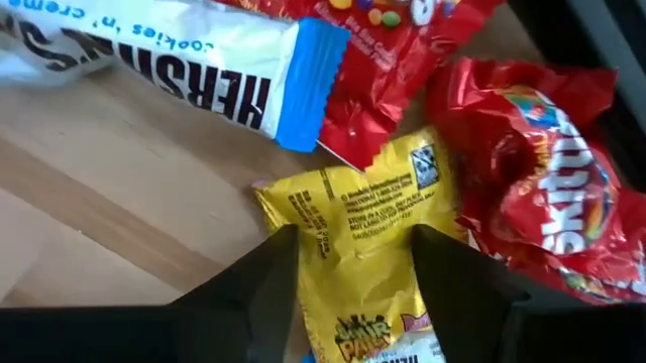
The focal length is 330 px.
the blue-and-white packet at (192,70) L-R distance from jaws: Left 0.039 metres
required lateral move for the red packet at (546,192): Right
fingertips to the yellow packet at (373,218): 0.016 metres
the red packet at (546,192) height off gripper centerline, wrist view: Up 0.021 metres
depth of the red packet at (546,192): 0.091 metres
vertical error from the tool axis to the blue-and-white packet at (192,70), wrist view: Up 0.054 metres
